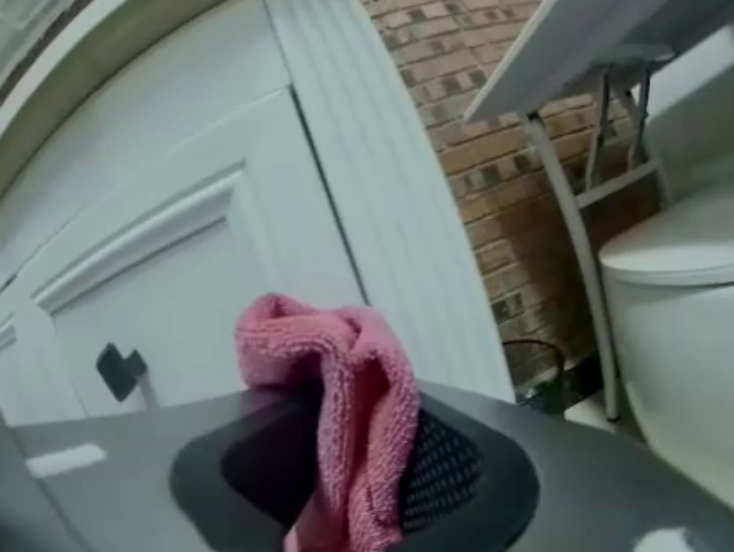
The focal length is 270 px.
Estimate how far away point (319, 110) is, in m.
0.118
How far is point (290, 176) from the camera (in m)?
0.119
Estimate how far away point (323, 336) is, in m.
0.079
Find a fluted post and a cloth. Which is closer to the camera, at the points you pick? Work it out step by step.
Fluted post: pixel (375, 149), depth ≈ 11.6 cm
Cloth: pixel (342, 454), depth ≈ 7.5 cm
Compare the depths: 7.5 < 11.6
Closer to the camera: cloth
